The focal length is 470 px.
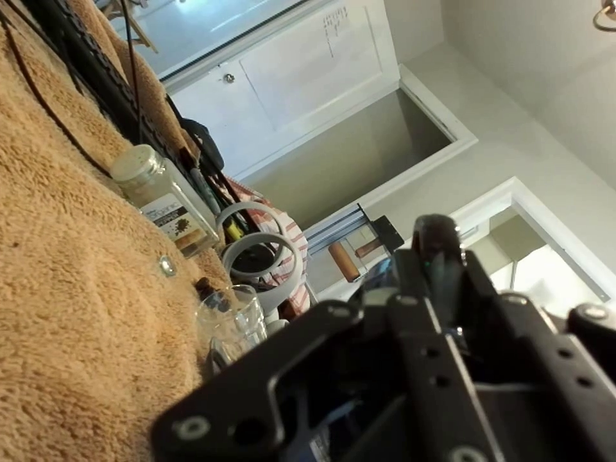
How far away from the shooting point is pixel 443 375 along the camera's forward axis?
0.089 metres

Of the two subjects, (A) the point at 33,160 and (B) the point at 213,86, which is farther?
(B) the point at 213,86

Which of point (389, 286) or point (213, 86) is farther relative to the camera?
point (213, 86)

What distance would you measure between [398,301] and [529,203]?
3.347 meters

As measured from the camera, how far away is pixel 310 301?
107.9 cm

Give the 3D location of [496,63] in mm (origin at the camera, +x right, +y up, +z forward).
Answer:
(1487, 1318, 3611)

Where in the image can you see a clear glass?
(231, 321)

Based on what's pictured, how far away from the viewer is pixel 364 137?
428.8cm

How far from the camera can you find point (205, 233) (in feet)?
1.433

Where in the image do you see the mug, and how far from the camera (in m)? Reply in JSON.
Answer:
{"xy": [437, 233], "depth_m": 0.160}

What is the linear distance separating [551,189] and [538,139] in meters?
0.471

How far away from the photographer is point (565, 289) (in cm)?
350.5

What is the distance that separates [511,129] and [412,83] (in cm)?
100.4

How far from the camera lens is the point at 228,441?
0.084m

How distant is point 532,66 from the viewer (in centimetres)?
320.6

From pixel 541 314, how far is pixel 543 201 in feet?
11.080

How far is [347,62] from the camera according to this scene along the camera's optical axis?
12.690 feet

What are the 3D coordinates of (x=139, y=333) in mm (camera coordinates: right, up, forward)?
(-100, -61, 289)

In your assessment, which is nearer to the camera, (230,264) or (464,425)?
(464,425)
